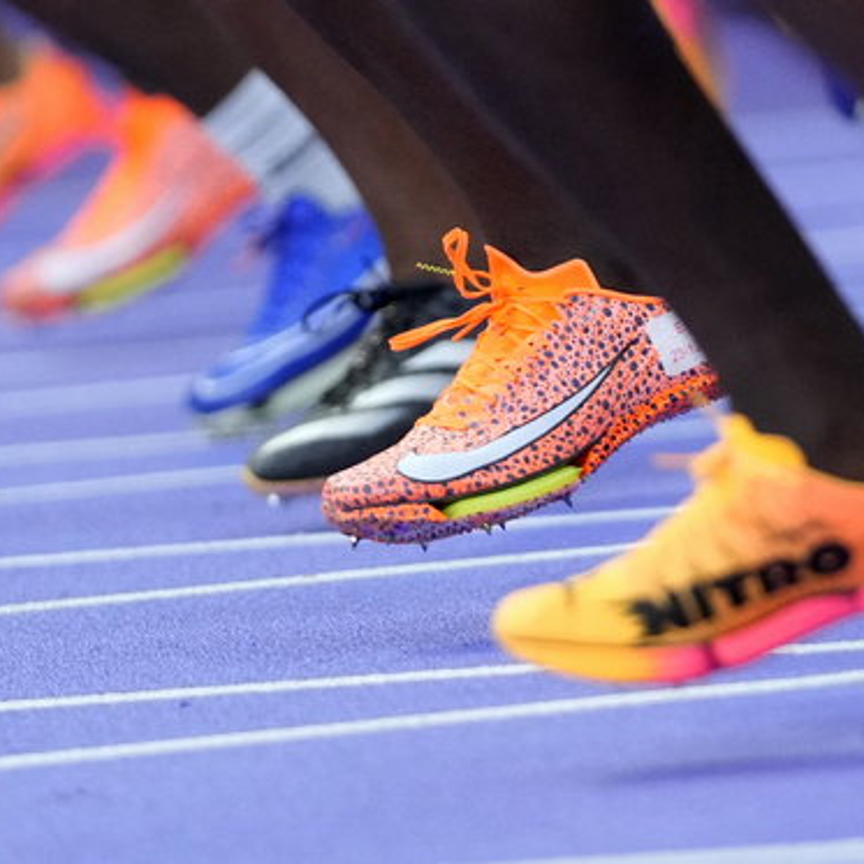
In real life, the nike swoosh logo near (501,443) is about 0.15 m long.
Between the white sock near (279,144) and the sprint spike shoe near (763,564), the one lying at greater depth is the white sock.
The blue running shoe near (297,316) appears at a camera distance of 2.14 m.
